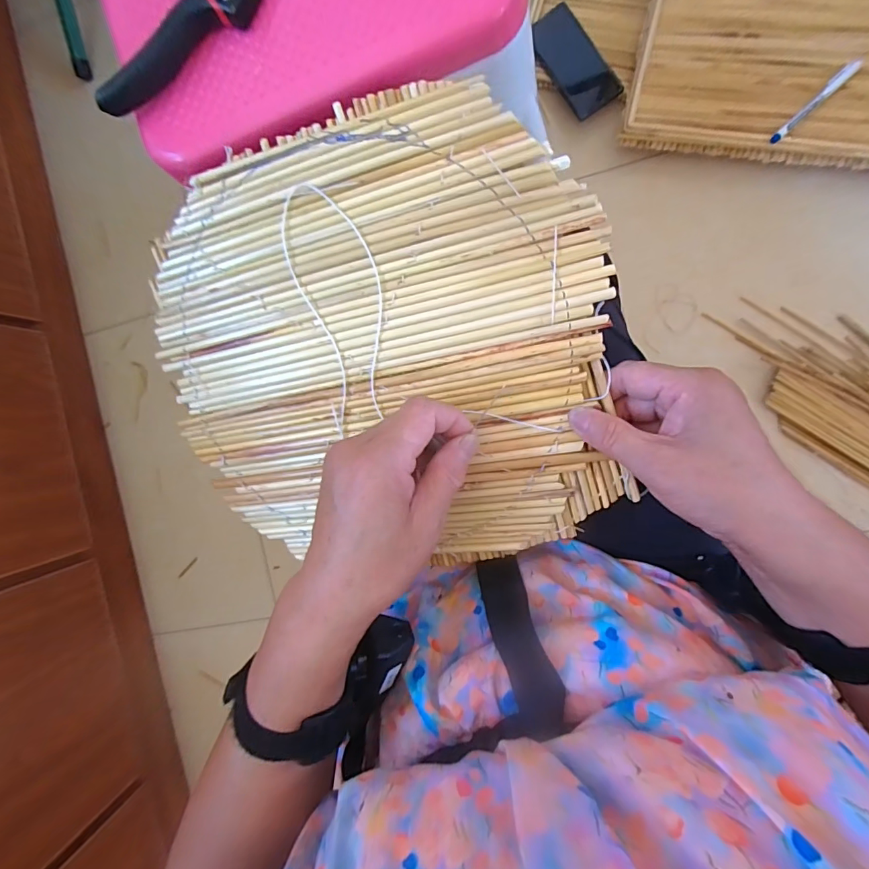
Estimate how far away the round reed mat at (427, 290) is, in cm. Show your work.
Edges: (153, 321), (608, 321)
Physical size across the line of sight ≈ 29.0 cm
Size in the image = 608 - 153 = 455 px
Focal length ≈ 440 px
Depth = focal length · physical size / size in the image = 440 · 29.0 / 455 = 28.0 cm
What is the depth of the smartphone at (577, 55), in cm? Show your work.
Edges: (541, 17), (603, 107)
Physical size across the line of sight ≈ 15.7 cm
Size in the image = √((603 - 541)² + (107 - 17)²) = 109 px
Depth = focal length · physical size / size in the image = 440 · 15.7 / 109 = 63.4 cm
